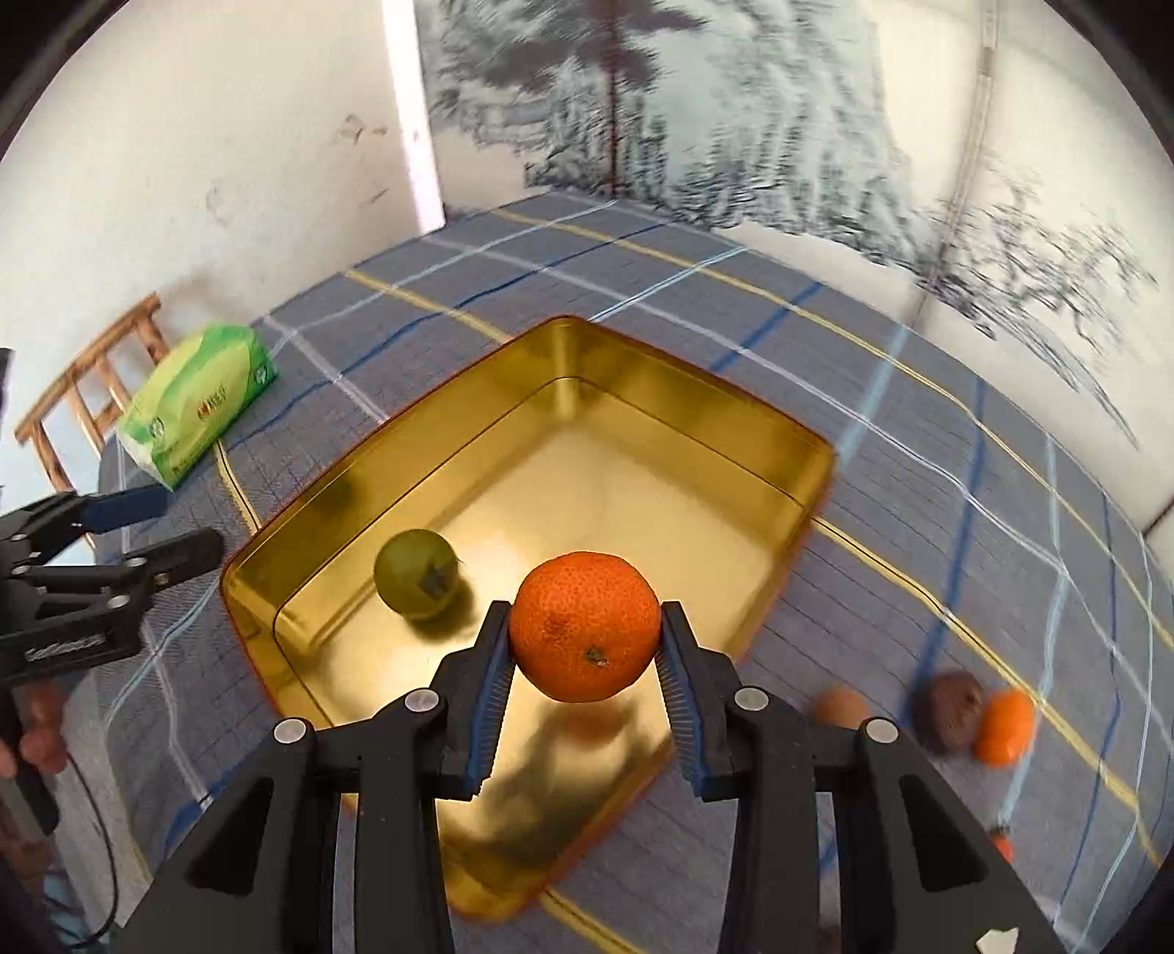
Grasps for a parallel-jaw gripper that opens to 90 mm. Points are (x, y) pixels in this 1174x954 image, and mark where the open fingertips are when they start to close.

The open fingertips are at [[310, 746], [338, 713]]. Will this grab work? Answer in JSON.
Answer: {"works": true}

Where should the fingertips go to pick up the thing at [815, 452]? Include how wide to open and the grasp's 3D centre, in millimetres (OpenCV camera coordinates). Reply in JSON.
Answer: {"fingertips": [[664, 655], [746, 721]], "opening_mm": 42, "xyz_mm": [46, 71, 154]}

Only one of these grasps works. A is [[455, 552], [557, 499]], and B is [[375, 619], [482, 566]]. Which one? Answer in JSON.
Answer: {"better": "B", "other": "finger_hits_object"}

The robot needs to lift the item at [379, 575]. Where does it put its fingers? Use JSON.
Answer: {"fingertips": [[373, 625], [479, 550]]}

